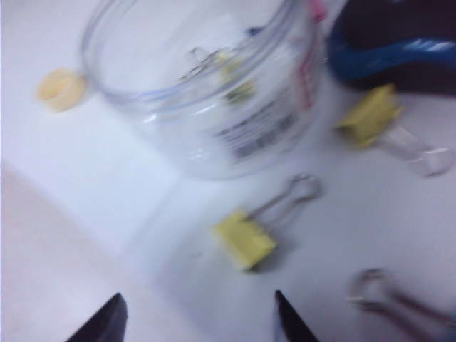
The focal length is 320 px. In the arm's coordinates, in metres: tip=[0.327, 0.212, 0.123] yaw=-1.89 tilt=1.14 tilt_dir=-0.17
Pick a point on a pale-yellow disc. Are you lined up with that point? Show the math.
Pale-yellow disc: at (60, 90)
Spot straight below the gripper: (247, 320)
Gap right in the picture: about -0.143 m
Gap up in the picture: about 0.162 m
Picture right, in the arm's axes = (cos(yaw), sin(yaw)) = (cos(-1.89), sin(-1.89)) = (-0.314, -0.949)
Picture up, in the arm's axes = (-sin(yaw), cos(yaw)) = (0.949, -0.314)
Move = gap right * picture right + gap up * picture up = -0.143 * (-0.314, -0.949) + 0.162 * (0.949, -0.314) = (0.199, 0.085) m
Target = tip + move = (0.327, 0.212) + (0.199, 0.085) = (0.526, 0.297) m
Distance to move = sqrt(0.199^2 + 0.085^2) = 0.216 m
Lined up (within 0.02 m)? 0.216 >= 0.02, so no
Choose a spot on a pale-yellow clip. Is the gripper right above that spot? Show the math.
Pale-yellow clip: at (235, 79)
Spot straight below the gripper: (247, 320)
Gap right in the picture: about 0.014 m (measured parallel to the ground, though from here the point appears left of the landing spot)
Gap up in the picture: about 0.072 m
Picture right, in the arm's axes = (cos(yaw), sin(yaw)) = (cos(-1.89), sin(-1.89)) = (-0.314, -0.949)
Picture up, in the arm's axes = (-sin(yaw), cos(yaw)) = (0.949, -0.314)
Move = gap right * picture right + gap up * picture up = 0.014 * (-0.314, -0.949) + 0.072 * (0.949, -0.314) = (0.064, -0.036) m
Target = tip + move = (0.327, 0.212) + (0.064, -0.036) = (0.391, 0.176) m
Distance to move = sqrt(0.064^2 + (-0.036)^2) = 0.073 m
Lined up (within 0.02 m)? 0.073 >= 0.02, so no
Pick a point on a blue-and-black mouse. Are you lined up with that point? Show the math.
Blue-and-black mouse: at (399, 50)
Spot straight below the gripper: (247, 320)
Gap right in the picture: about 0.076 m
Gap up in the picture: about 0.094 m
Picture right, in the arm's axes = (cos(yaw), sin(yaw)) = (cos(-1.89), sin(-1.89)) = (-0.314, -0.949)
Picture up, in the arm's axes = (-sin(yaw), cos(yaw)) = (0.949, -0.314)
Move = gap right * picture right + gap up * picture up = 0.076 * (-0.314, -0.949) + 0.094 * (0.949, -0.314) = (0.065, -0.102) m
Target = tip + move = (0.327, 0.212) + (0.065, -0.102) = (0.392, 0.110) m
Distance to move = sqrt(0.065^2 + (-0.102)^2) = 0.121 m
Lined up (within 0.02 m)? 0.121 >= 0.02, so no
